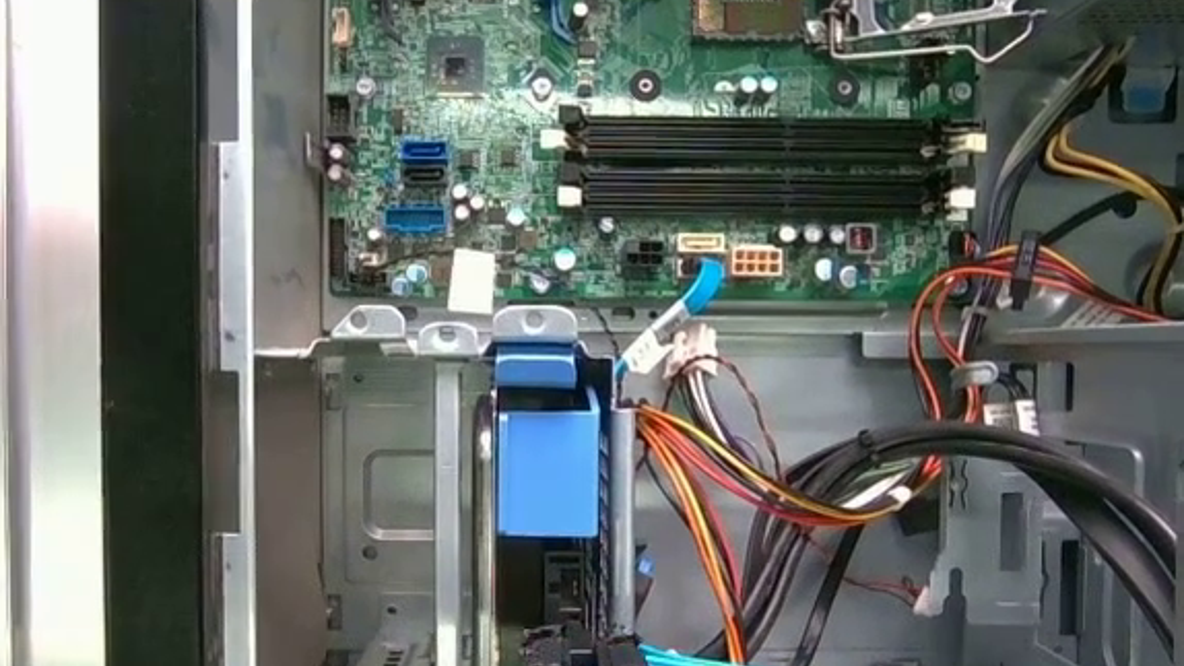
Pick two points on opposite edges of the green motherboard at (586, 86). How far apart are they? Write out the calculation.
True span ≈ 24.5 cm
Endpoints: (329, 86), (972, 86)
Span in pixels = 972 - 329 = 643 px
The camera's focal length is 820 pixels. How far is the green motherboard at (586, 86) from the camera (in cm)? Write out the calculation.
Depth = focal length · true span / span in pixels = 820 · 24.5 / 643 = 31.2 cm
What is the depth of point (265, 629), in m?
0.24
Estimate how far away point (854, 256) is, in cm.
31.0
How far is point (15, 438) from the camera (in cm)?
33.2
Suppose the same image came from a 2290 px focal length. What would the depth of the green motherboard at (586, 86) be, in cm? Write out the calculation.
Depth = focal length · true span / span in pixels = 2290 · 24.5 / 643 = 87.3 cm
